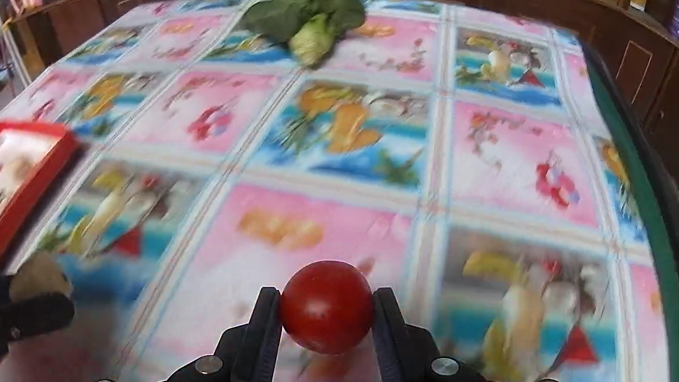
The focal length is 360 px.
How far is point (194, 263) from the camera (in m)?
0.20
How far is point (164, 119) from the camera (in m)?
0.30
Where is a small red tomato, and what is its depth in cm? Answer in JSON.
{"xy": [326, 311], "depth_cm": 10.4}
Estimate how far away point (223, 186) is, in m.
0.24
